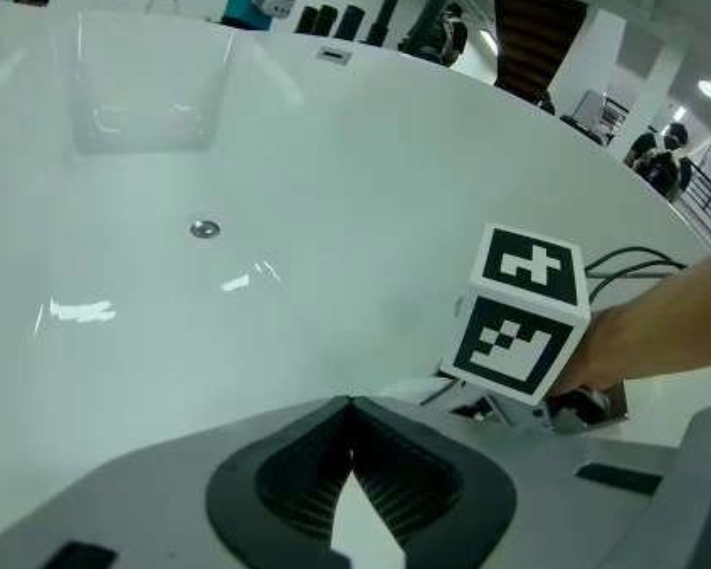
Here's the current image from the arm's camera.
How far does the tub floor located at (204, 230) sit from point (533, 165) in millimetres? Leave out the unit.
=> 605
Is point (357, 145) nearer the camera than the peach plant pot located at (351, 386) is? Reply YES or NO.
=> can't see any peach plant pot
